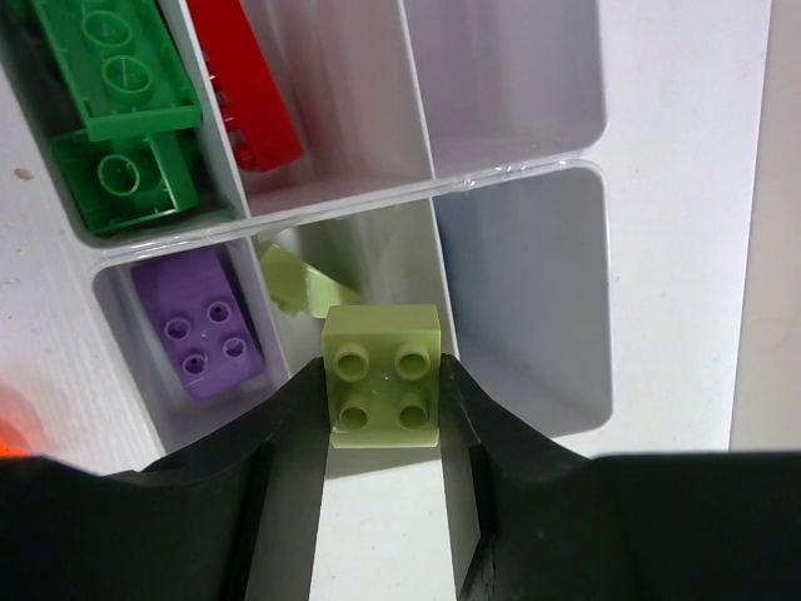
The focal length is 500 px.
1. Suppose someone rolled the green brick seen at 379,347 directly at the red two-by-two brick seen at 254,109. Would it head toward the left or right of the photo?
left
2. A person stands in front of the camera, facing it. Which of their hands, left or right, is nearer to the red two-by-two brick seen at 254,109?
right
